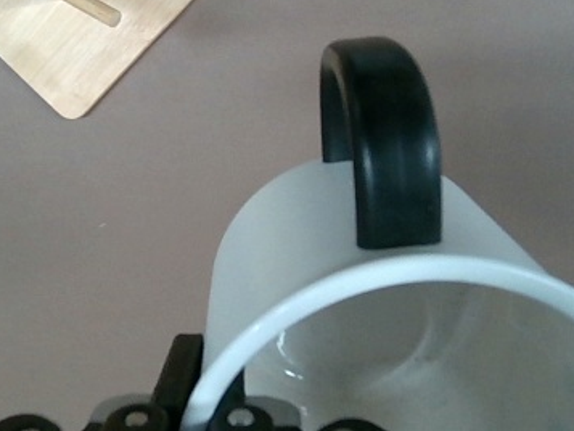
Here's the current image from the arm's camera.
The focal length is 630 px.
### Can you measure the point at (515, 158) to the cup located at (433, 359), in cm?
34.7

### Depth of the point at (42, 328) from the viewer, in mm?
536

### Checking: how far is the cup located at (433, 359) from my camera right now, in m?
0.203

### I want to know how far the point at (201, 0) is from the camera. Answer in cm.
46.9

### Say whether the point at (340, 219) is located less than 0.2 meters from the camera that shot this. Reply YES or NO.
YES

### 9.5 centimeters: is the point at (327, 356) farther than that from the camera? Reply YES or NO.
YES

